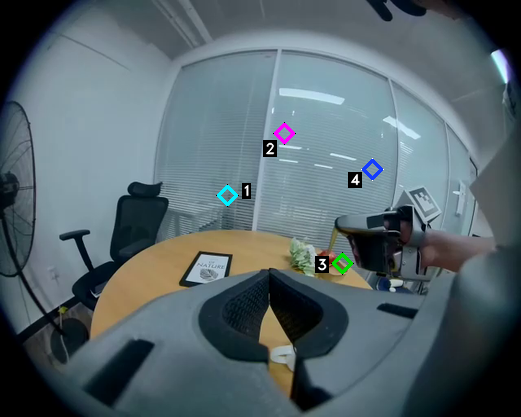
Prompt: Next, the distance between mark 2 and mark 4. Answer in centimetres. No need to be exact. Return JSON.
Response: {"estimate_cm": 70}

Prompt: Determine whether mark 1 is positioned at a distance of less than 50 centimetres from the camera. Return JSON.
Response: {"estimate": false}

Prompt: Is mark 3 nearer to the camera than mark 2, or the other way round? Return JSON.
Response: {"estimate": "mark 3"}

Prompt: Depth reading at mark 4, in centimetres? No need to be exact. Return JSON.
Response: {"estimate_cm": 72}

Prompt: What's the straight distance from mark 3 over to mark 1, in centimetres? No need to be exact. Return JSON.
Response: {"estimate_cm": 84}

